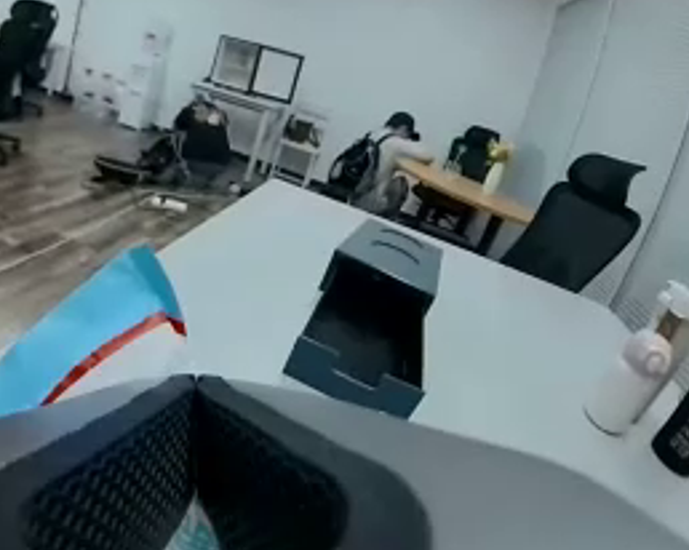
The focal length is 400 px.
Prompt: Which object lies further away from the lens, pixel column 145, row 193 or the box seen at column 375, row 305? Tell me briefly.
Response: Looks like pixel column 145, row 193.

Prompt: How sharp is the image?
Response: The image is rather soft and blurry, with little fine detail visible in the background.

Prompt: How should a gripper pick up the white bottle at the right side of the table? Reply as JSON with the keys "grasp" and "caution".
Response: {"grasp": "Close the jaws around the sides of the bottle's body and lift it straight up", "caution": "Keep it upright and avoid knocking the items next to it"}

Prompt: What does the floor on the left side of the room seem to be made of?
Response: The floor looks like brown wood or wood-style planks.

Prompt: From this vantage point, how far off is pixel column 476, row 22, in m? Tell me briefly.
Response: Estimated at 3.35 meters.

